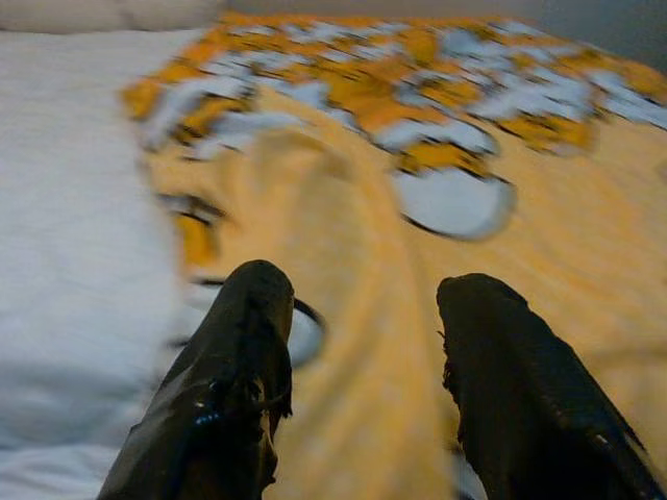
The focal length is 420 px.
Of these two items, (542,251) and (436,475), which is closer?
(436,475)

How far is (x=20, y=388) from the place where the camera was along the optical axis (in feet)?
1.029

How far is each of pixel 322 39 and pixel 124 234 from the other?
2.585 ft

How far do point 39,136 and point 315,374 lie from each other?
574mm

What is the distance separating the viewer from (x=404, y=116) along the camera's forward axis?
1.933 feet

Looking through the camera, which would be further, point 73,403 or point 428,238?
point 428,238

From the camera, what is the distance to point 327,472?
0.250 m

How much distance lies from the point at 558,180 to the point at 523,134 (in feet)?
0.358

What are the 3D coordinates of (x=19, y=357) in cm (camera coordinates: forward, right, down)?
(31.9, -23.7, 8.7)

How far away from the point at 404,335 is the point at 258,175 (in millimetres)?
185

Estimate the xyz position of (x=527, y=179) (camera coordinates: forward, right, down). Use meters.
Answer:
(0.444, 0.206, -0.067)

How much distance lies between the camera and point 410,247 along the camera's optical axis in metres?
0.360

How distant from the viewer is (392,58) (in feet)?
2.579

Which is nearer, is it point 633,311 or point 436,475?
point 436,475

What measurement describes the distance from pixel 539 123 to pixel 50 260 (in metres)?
0.584

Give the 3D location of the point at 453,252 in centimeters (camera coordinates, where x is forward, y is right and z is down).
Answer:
(35.9, 10.3, 0.8)

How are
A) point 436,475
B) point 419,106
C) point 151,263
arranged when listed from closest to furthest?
1. point 436,475
2. point 151,263
3. point 419,106

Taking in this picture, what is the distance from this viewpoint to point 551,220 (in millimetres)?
389

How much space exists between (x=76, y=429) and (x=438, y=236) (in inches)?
12.74

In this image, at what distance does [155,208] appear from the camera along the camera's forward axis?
43.5cm

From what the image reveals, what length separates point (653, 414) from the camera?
0.277 meters

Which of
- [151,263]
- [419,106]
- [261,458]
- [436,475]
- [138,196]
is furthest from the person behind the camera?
[419,106]

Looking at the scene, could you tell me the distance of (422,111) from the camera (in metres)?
0.603
